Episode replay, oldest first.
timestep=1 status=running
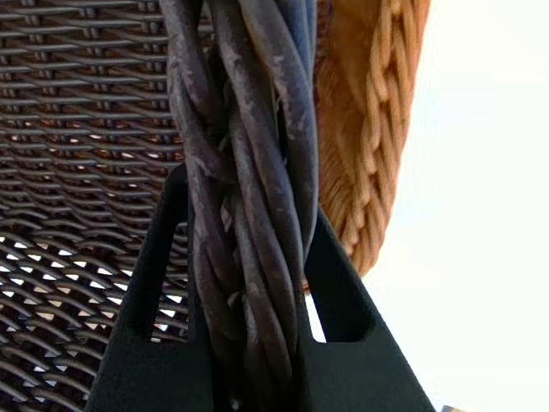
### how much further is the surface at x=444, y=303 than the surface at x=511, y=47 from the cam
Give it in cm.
6.7

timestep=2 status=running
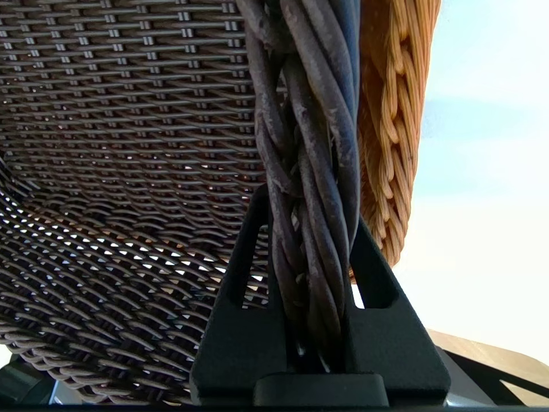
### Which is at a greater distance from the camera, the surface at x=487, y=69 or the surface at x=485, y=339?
surface at x=485, y=339

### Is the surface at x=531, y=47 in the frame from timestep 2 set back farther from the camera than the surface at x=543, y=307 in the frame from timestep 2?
no

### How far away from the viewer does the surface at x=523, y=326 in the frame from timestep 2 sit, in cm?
31.3

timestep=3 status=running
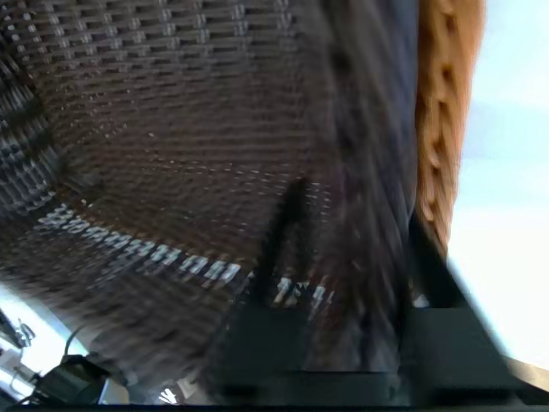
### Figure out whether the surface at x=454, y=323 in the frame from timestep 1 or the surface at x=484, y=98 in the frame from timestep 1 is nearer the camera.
surface at x=484, y=98 in the frame from timestep 1

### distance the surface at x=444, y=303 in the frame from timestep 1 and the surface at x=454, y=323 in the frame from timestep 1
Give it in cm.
1.4

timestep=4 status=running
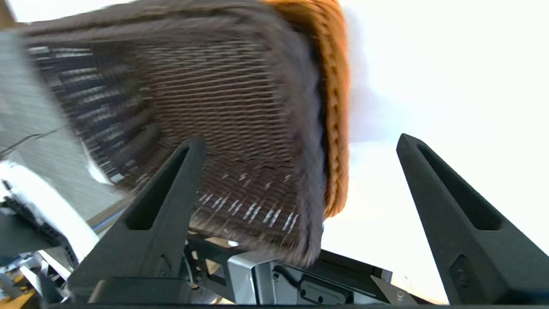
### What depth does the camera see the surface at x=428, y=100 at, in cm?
26.6

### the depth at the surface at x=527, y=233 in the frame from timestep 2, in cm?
27.6

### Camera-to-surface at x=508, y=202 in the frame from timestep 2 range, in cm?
27.1

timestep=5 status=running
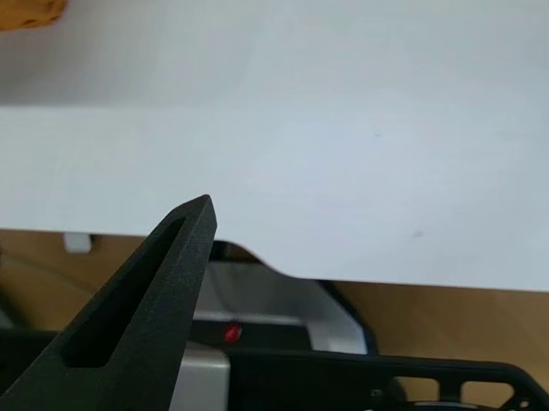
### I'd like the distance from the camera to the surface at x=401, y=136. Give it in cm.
35.5

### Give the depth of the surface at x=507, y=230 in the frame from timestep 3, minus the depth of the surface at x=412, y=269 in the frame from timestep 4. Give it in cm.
-8.2

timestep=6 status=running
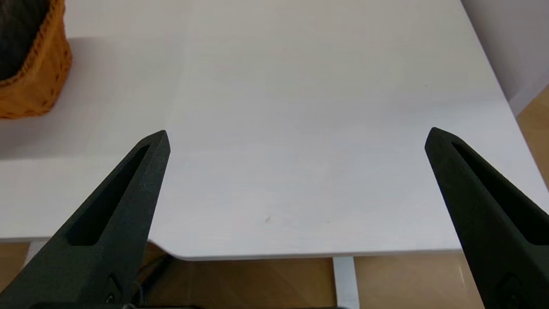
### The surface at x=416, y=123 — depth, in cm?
37.9

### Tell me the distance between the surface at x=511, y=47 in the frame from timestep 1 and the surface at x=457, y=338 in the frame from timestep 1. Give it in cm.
18.1

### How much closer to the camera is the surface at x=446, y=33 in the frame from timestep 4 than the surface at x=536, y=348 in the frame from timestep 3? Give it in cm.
5.4

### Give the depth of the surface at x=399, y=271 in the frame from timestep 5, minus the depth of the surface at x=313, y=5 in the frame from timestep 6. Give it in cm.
-19.3

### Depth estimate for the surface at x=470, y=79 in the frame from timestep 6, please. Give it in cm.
40.7

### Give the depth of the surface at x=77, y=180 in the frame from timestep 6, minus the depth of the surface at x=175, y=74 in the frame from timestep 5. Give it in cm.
-5.5

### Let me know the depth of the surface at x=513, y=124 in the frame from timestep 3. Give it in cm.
22.3

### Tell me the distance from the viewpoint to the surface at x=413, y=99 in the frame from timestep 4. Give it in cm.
27.2

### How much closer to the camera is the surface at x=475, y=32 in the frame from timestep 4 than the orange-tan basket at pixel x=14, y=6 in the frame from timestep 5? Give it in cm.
19.3

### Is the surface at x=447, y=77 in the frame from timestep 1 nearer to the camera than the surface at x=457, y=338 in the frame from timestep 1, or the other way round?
surface at x=447, y=77 in the frame from timestep 1

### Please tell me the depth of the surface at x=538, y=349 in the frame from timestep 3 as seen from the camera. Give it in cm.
29.0

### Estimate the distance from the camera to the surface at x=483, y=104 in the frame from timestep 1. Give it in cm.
30.7

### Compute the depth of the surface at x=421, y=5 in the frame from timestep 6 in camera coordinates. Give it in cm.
50.5

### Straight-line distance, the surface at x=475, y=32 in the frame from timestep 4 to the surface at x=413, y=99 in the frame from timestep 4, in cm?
7.1

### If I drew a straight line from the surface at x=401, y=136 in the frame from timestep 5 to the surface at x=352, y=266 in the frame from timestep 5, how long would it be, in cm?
10.0

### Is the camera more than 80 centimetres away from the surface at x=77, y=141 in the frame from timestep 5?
no

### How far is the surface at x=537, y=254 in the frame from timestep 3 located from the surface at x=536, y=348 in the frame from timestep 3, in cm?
9.2

